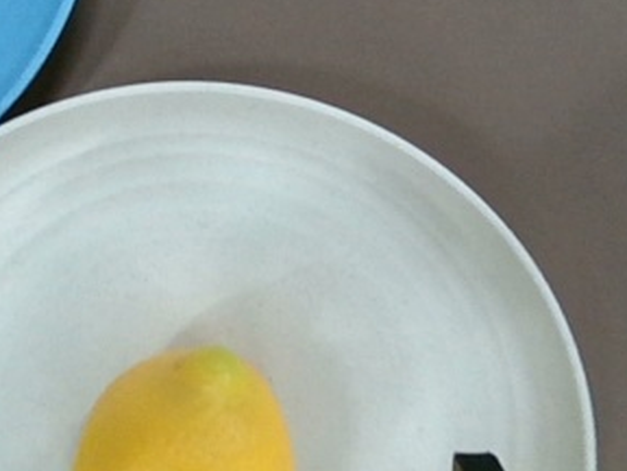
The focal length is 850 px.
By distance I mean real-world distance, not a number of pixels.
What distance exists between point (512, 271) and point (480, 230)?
0.015 metres

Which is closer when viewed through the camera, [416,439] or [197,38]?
[197,38]

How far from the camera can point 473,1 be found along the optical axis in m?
0.242

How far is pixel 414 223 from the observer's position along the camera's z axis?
245 millimetres

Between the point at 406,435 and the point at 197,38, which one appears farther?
the point at 406,435

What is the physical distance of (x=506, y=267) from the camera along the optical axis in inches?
9.13

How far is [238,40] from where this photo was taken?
24.0 centimetres

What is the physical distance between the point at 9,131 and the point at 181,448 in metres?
0.092

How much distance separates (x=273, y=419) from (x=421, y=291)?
5.7cm

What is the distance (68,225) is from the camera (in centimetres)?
24.4

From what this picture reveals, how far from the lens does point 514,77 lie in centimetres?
24.8

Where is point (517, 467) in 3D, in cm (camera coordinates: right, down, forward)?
(5.9, 6.7, 25.7)

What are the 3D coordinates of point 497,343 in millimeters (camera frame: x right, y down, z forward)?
(53, 31, 252)

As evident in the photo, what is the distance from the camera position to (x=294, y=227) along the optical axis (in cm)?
24.9

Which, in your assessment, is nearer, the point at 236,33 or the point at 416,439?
the point at 236,33

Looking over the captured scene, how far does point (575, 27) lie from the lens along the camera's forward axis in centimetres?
24.6

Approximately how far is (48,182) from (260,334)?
77mm

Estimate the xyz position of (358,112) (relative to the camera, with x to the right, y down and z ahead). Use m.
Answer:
(0.013, -0.036, 0.247)

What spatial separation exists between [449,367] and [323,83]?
0.302 feet

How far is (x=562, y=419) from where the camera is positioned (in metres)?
0.241

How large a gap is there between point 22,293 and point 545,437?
0.514 feet
